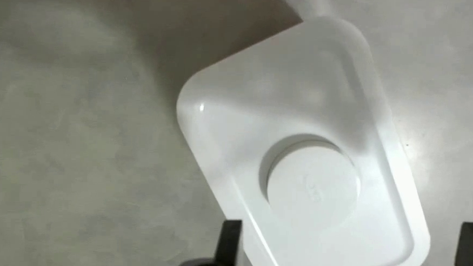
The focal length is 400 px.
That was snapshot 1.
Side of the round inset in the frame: right.
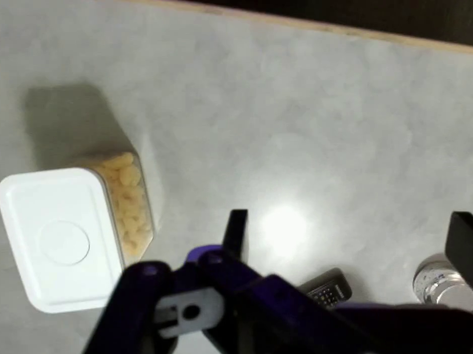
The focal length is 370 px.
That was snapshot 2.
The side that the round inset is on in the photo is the left.
